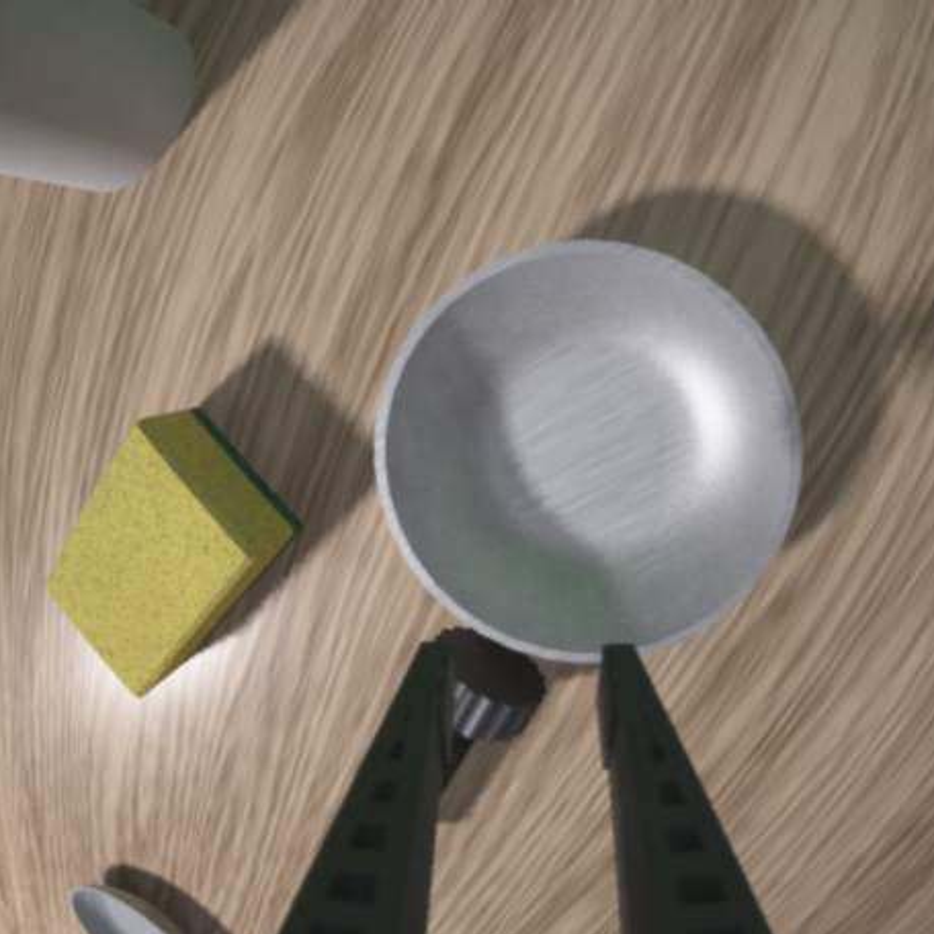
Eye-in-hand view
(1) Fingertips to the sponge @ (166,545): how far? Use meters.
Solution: About 0.133 meters
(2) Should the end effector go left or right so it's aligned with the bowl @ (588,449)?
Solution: Right
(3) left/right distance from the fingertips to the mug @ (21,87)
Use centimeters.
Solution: Left: 13.8 centimeters
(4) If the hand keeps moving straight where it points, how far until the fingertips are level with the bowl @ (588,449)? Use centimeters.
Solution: About 8.7 centimeters
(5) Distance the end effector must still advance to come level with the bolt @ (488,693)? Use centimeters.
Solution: About 4.3 centimeters
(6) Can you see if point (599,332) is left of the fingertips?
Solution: No
